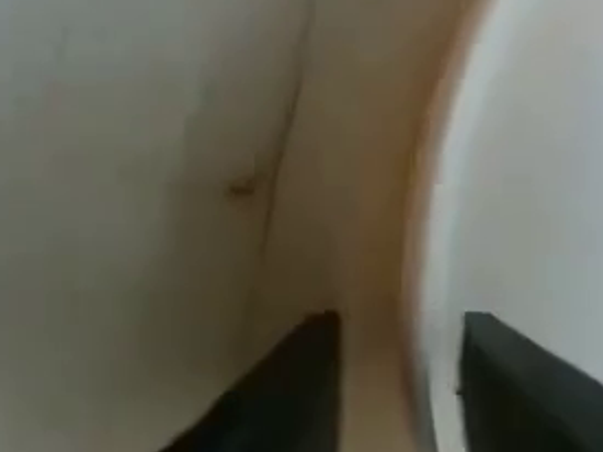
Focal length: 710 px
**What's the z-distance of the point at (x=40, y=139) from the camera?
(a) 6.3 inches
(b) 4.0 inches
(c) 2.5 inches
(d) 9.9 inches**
(b)

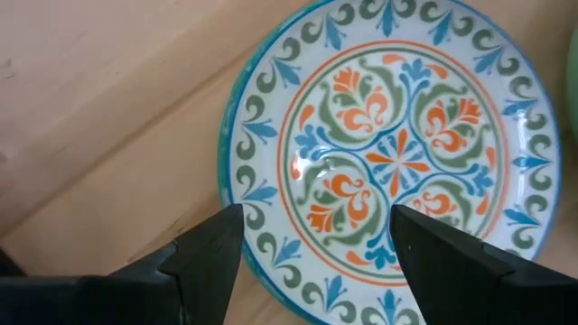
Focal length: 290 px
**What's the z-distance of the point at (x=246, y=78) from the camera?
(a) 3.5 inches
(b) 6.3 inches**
(b)

